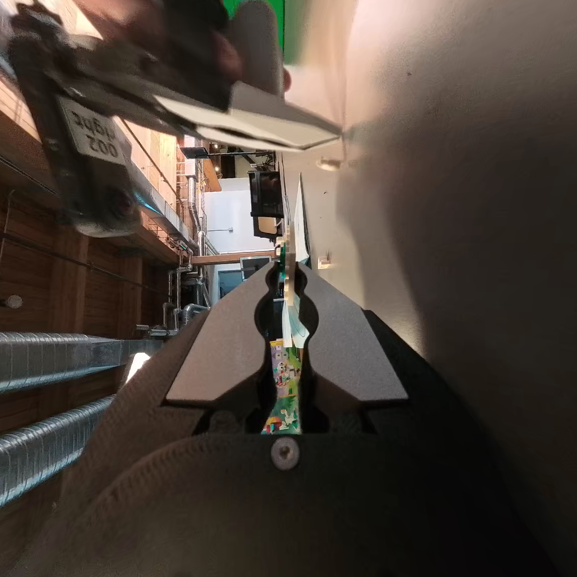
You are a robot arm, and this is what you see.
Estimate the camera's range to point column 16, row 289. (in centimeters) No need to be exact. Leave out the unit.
246

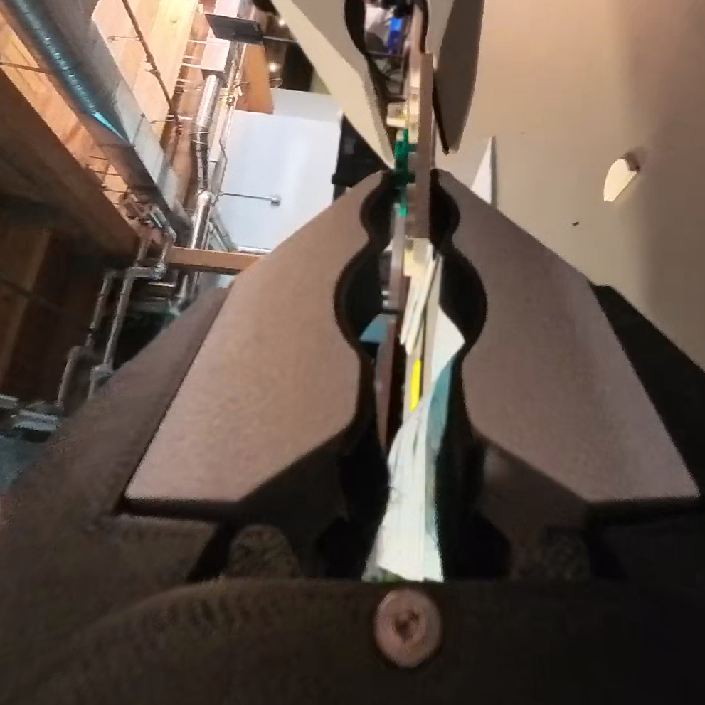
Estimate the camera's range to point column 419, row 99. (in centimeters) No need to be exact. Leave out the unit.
13

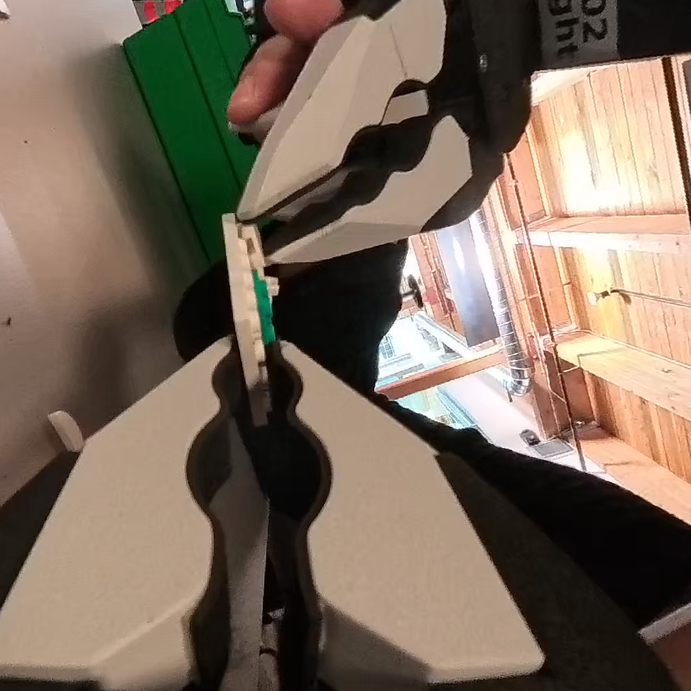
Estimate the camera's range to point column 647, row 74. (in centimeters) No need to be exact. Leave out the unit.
410

